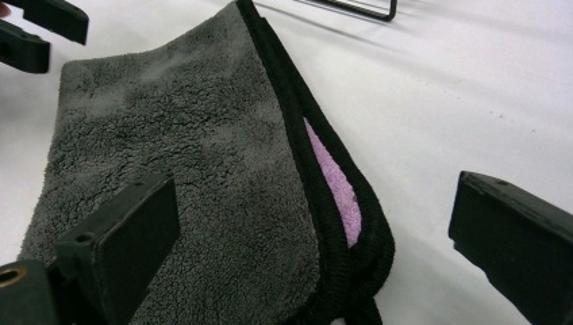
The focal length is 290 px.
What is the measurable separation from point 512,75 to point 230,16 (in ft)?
0.580

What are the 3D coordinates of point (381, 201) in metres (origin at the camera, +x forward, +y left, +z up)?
(0.137, -0.045, -0.018)

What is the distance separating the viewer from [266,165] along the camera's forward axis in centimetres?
13.0

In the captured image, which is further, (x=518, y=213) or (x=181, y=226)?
(x=181, y=226)

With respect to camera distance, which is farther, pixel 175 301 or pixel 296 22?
pixel 296 22

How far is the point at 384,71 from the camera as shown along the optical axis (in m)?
0.184

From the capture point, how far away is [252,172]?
0.131 metres

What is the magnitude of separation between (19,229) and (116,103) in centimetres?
9.0

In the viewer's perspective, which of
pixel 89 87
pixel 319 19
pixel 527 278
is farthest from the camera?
pixel 319 19

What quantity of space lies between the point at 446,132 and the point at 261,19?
136 mm

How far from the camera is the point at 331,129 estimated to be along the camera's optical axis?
0.139 metres

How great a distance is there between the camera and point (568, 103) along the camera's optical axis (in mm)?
147

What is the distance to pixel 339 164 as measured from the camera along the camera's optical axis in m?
0.124

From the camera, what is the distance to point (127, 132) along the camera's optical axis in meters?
0.165

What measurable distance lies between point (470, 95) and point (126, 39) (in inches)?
11.20

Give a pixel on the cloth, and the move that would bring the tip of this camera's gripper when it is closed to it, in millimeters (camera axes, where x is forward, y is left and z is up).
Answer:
(183, 176), offset (20, 55, 2)

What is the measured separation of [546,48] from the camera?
0.170m

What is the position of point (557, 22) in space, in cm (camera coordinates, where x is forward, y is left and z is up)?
(18.0, -16.8, 8.7)
